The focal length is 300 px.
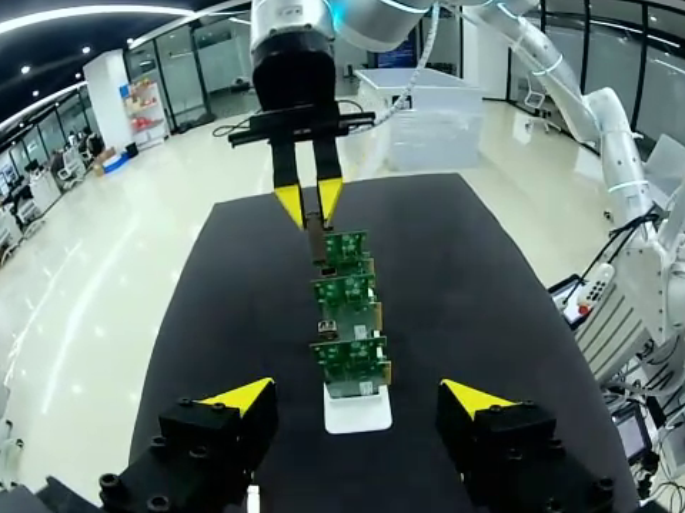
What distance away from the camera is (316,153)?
25.9 centimetres

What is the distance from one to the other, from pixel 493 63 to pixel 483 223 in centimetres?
561.1

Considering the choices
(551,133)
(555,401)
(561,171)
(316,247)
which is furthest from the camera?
(551,133)

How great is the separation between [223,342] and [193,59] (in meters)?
6.31

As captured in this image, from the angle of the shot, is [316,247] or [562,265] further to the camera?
[562,265]

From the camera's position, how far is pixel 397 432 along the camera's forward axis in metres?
0.30

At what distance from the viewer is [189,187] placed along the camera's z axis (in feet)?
9.72

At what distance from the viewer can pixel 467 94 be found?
2108 mm

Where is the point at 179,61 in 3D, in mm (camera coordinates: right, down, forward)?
(-3302, -3876, 4378)

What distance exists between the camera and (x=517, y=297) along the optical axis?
43.4 centimetres

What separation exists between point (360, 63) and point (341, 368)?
5507 millimetres

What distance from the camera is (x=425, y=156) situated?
244.9 centimetres

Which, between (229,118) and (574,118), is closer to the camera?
(574,118)

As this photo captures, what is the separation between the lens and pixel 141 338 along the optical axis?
1.47 metres

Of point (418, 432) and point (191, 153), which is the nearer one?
point (418, 432)

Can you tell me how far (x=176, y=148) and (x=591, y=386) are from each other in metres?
5.56

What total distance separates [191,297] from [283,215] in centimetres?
28.8

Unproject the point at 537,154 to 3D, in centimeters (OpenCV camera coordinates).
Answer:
(231.4, -127.7, 292.5)

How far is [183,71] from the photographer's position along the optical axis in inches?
177.81

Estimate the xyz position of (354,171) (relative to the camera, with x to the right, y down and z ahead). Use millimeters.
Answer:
(105, -792, 2726)

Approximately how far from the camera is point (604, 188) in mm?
2278

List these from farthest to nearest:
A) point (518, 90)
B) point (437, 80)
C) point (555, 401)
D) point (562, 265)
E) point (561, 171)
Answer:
point (518, 90), point (561, 171), point (437, 80), point (562, 265), point (555, 401)

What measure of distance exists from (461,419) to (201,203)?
2.96 meters
